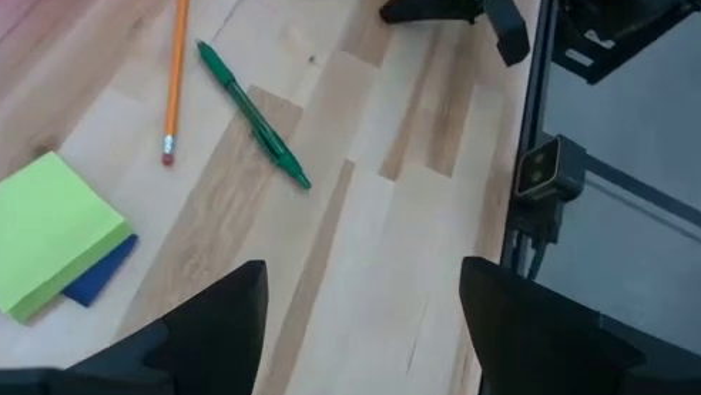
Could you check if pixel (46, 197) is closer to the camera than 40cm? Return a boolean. true
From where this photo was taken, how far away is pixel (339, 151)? about 36.3cm
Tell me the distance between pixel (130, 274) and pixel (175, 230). about 3.9cm
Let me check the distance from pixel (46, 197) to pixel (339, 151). about 20.3cm
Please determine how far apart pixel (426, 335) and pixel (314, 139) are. about 16.7cm
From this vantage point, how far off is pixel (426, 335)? about 32.7cm
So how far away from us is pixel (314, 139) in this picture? about 35.9cm
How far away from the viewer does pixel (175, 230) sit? about 29.6cm
